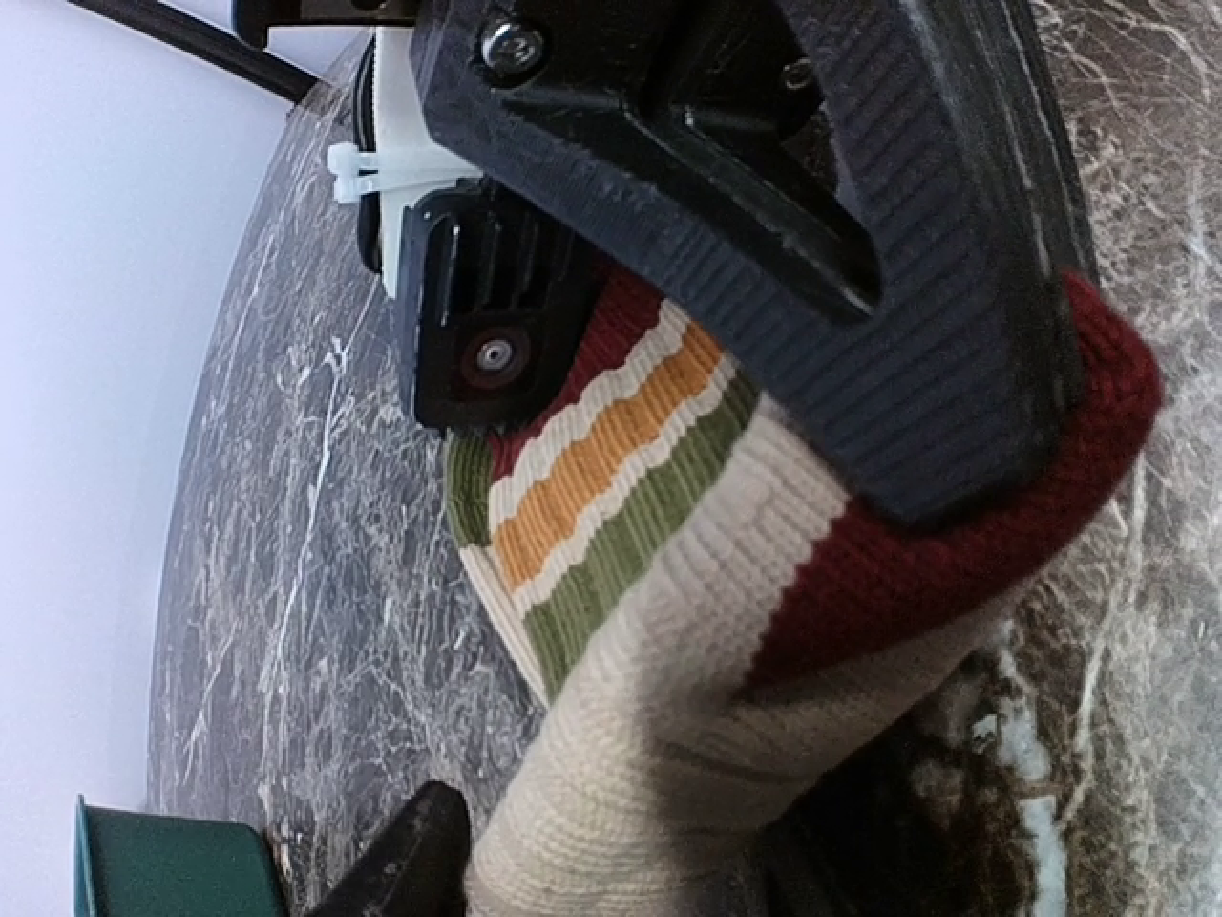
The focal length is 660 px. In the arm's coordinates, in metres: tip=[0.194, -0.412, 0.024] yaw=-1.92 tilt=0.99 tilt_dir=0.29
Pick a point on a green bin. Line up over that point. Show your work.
Green bin: pixel (142, 864)
Spot straight below the gripper: (688, 788)
Error right in the image ≈ -0.204 m
Error up in the image ≈ -0.067 m
Image right, in the arm's axes = (cos(yaw), sin(yaw)) = (cos(-1.92), sin(-1.92)) = (-0.342, -0.940)
Image up, in the arm's axes = (-sin(yaw), cos(yaw)) = (0.940, -0.342)
Move = error right * image right + error up * image up = -0.204 * (-0.342, -0.940) + (-0.067) * (0.940, -0.342) = (0.007, 0.215) m
Goal = tip + move = (0.194, -0.412) + (0.007, 0.215) = (0.201, -0.197) m
Length of the move = sqrt(0.007^2 + 0.215^2) = 0.215 m
Lined up before moving (within 0.02 m)? 0.215 >= 0.02, so no
